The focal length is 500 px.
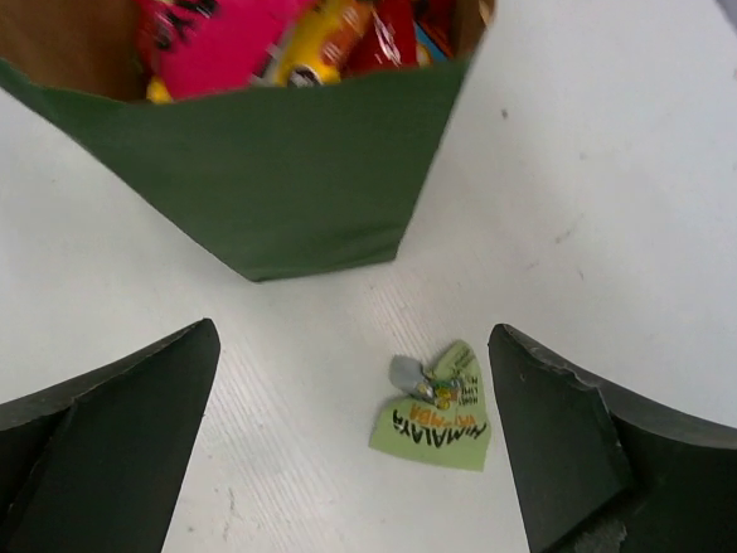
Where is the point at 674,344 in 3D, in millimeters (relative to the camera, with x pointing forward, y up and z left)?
(390, -55, -246)

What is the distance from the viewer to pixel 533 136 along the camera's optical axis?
1.334ft

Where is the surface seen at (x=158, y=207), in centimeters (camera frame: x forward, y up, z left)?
(19.6, 2.7, 8.3)

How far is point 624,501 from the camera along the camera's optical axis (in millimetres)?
71

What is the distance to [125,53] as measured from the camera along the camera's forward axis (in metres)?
0.27

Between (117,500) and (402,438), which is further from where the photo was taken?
(402,438)

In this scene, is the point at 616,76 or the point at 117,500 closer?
the point at 117,500

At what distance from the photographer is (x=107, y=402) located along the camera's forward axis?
9.0 centimetres

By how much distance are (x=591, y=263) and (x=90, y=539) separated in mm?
390

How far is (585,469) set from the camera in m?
0.08

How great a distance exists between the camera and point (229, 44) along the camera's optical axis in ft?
0.48

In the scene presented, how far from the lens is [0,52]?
172mm

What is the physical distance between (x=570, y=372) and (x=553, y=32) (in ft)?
1.33

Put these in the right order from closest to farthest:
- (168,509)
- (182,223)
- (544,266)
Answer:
(168,509) < (182,223) < (544,266)

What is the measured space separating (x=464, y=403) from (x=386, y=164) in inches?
9.09

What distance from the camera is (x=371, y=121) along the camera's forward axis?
0.505ft

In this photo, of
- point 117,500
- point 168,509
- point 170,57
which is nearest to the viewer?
point 117,500

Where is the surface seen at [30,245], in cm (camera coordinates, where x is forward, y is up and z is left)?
(38.5, 2.5, 26.4)

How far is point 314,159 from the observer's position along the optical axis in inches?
6.88

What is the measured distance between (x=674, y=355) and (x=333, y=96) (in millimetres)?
376

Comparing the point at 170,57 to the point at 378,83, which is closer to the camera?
the point at 378,83

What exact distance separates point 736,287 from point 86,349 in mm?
520
